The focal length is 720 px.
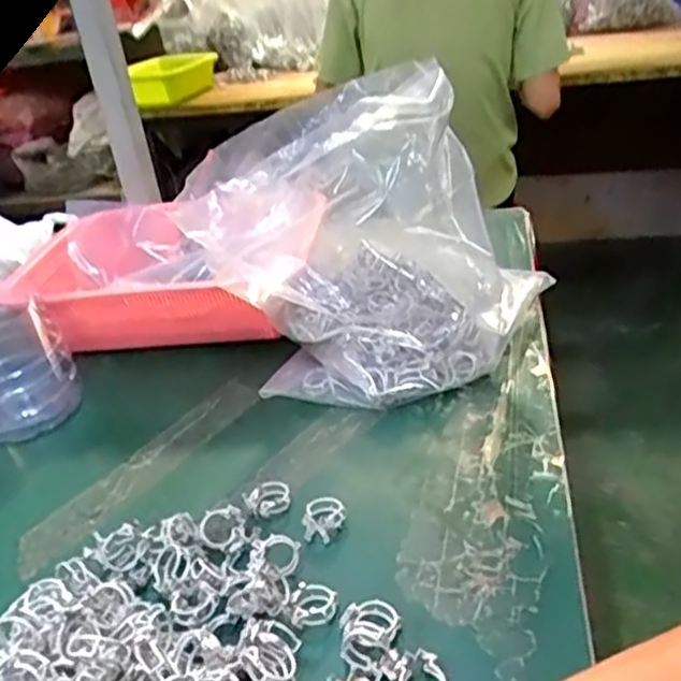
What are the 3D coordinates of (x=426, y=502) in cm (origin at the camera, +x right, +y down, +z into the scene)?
(5.6, 10.5, 46.7)

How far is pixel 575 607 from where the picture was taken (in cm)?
38.8

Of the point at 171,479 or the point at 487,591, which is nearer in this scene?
the point at 487,591

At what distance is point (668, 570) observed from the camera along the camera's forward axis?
130.4 centimetres

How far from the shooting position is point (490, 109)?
1183 millimetres

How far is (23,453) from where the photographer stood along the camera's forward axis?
609 mm

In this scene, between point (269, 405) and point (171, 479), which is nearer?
point (171, 479)

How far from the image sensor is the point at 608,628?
1202 millimetres

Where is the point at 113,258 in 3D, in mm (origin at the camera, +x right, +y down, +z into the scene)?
(-245, -88, 774)

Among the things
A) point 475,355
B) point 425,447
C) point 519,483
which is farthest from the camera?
point 475,355

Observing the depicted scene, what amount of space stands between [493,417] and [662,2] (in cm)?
94.2

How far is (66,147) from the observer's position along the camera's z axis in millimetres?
1955

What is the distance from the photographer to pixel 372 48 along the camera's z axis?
3.856ft

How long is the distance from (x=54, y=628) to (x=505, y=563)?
0.806 feet

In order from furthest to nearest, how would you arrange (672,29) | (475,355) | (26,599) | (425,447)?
(672,29) > (475,355) > (425,447) > (26,599)

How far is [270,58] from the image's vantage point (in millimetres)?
1730

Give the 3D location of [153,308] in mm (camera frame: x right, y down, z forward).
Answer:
(-171, -29, 654)

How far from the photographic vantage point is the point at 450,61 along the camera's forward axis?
3.849 ft

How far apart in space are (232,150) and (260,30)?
1.315 m

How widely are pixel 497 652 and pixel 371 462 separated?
6.63 inches

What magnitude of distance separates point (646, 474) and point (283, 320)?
1057mm

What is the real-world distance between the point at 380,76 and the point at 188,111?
1.090 meters

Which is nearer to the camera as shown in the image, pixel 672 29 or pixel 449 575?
pixel 449 575
